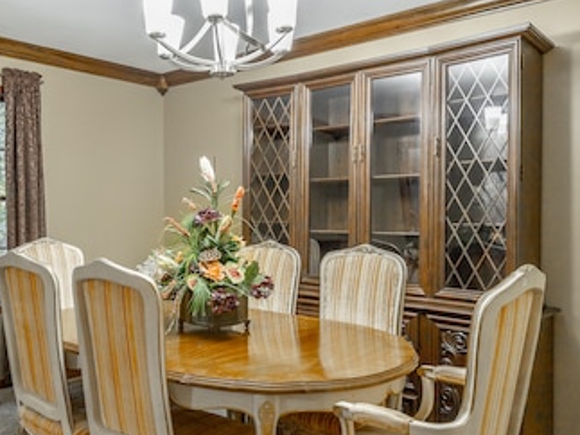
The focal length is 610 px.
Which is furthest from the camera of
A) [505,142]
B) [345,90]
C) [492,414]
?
[345,90]

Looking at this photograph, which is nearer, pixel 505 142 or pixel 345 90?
pixel 505 142

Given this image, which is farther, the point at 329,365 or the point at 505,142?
the point at 505,142

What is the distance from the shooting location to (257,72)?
16.1 ft

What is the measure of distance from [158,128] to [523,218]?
328 centimetres

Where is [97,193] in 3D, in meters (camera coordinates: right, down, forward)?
(-1.61, -0.21, 4.92)

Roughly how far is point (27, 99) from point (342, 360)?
333 cm

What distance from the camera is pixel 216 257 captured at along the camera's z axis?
2397 mm

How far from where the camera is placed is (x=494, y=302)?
1.61 meters

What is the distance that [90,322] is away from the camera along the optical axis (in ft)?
6.15

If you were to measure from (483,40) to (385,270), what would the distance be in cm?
127

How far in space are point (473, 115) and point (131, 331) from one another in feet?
7.80

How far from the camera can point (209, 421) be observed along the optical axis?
2.29 m

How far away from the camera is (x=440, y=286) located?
3465 mm

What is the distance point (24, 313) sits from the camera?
86.7 inches

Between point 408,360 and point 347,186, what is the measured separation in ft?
6.10

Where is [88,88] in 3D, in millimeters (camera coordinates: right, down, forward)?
(-1656, -1058, 4870)

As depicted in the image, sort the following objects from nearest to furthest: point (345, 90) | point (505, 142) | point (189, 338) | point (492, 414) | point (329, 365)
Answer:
point (492, 414)
point (329, 365)
point (189, 338)
point (505, 142)
point (345, 90)

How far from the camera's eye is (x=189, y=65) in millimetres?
2932

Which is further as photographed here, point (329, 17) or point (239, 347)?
point (329, 17)

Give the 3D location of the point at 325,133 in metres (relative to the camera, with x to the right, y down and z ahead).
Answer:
(0.21, -0.53, 4.05)

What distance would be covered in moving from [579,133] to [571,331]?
104 centimetres

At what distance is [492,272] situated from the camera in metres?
3.35
